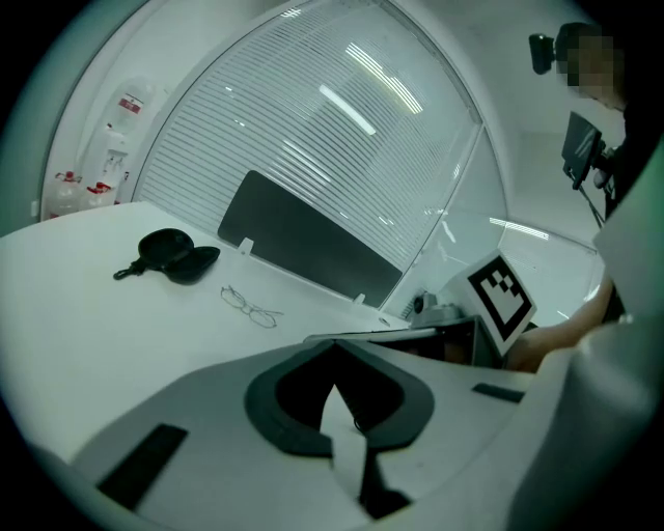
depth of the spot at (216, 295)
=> 245 millimeters or so.
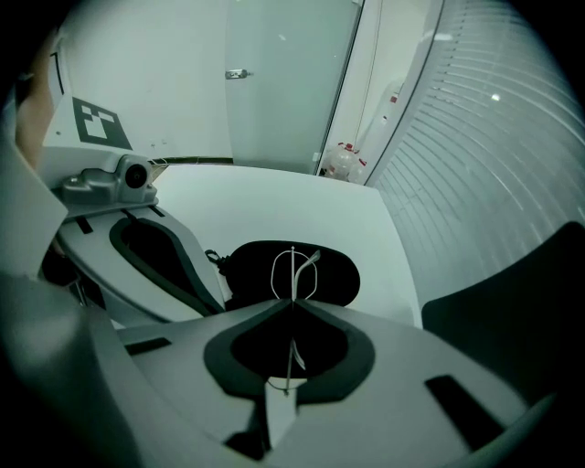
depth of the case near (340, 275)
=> 167 millimeters or so.
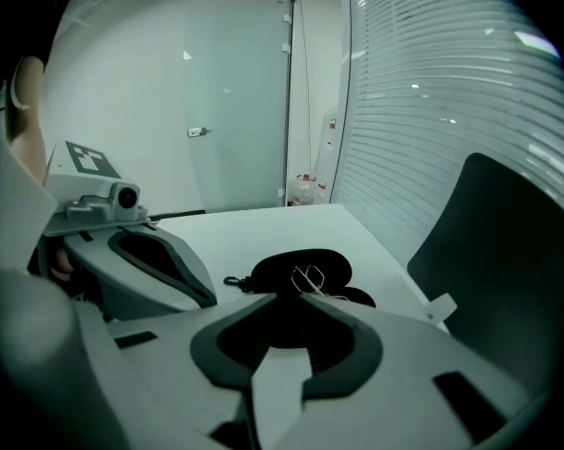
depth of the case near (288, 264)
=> 216 millimeters or so.
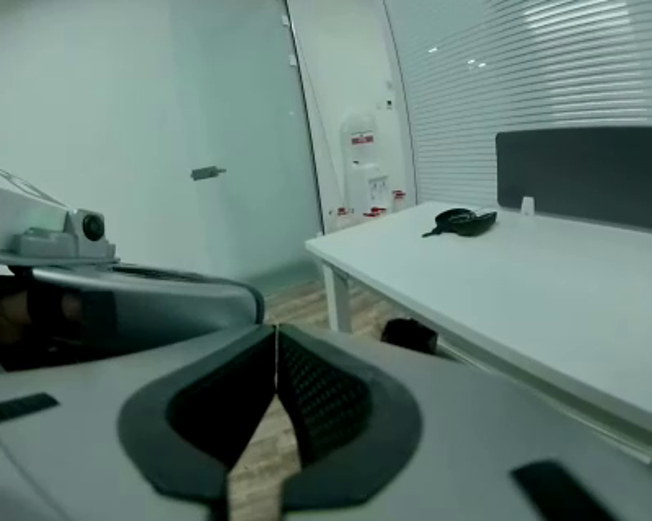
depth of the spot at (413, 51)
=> 729 millimeters or so.
